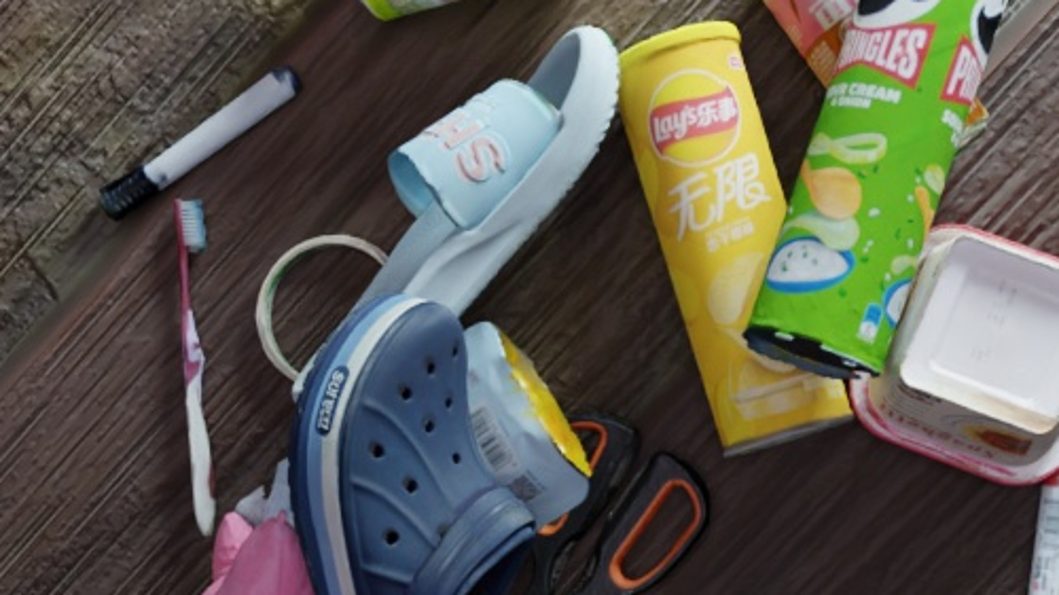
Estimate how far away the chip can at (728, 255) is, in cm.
99.6
